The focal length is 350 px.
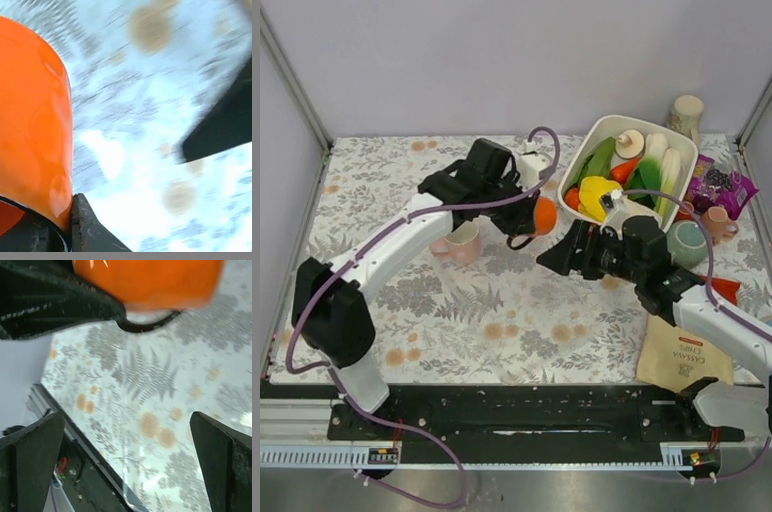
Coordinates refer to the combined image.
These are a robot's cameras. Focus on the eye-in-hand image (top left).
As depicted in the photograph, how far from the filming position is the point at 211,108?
7.66 inches

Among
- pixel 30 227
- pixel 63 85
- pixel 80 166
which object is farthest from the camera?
pixel 80 166

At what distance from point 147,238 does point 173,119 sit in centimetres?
12.3

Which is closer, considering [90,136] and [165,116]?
[90,136]

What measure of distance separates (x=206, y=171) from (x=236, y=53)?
127 mm

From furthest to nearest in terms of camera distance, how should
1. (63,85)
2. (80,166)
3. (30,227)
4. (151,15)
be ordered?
(151,15)
(80,166)
(63,85)
(30,227)

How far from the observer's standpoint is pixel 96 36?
34.2cm

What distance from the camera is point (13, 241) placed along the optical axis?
85 millimetres

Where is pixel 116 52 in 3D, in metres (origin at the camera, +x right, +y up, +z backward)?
(-0.011, 0.070, -0.348)

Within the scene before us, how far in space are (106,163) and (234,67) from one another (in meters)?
0.169

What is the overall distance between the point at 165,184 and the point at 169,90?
3.71 inches

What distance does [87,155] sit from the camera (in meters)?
0.336

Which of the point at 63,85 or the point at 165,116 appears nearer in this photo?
the point at 63,85

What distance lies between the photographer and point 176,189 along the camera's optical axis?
1.205 feet

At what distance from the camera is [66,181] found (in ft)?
0.397

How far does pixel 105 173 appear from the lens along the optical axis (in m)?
0.342

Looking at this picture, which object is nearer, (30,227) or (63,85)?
(30,227)

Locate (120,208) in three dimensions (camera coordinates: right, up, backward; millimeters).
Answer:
(-6, -82, -346)

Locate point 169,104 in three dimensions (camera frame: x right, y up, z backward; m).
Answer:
(0.041, 0.020, -0.367)

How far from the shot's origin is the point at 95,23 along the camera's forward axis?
1.122ft

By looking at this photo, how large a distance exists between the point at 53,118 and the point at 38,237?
1.90 inches

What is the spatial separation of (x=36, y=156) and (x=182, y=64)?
286mm

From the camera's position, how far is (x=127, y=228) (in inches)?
13.71
